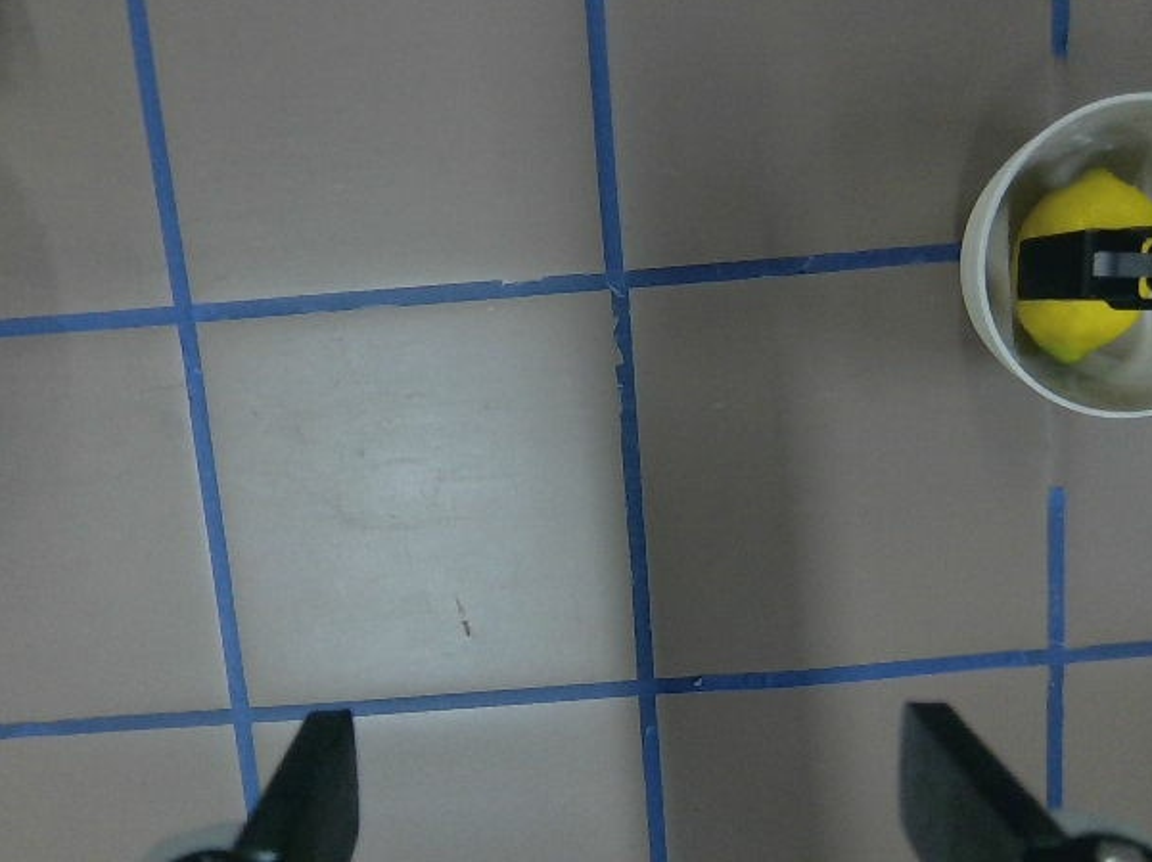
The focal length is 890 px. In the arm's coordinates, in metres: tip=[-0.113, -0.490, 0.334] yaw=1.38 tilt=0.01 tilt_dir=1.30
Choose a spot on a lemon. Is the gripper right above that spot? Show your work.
Lemon: at (1070, 330)
Where the gripper would land: (574, 438)
Offset right in the image: about 0.245 m
Offset up in the image: about 0.057 m
Image right, in the arm's axes = (cos(yaw), sin(yaw)) = (cos(1.38), sin(1.38)) = (0.190, 0.982)
Image up, in the arm's axes = (-sin(yaw), cos(yaw)) = (-0.982, 0.190)
Move = offset right * image right + offset up * image up = 0.245 * (0.190, 0.982) + 0.057 * (-0.982, 0.190) = (-0.009, 0.251) m
Target = tip + move = (-0.113, -0.490) + (-0.009, 0.251) = (-0.122, -0.239) m
Distance to move = sqrt((-0.009)^2 + 0.251^2) = 0.251 m
Lined up (within 0.02 m)? 0.251 >= 0.02, so no
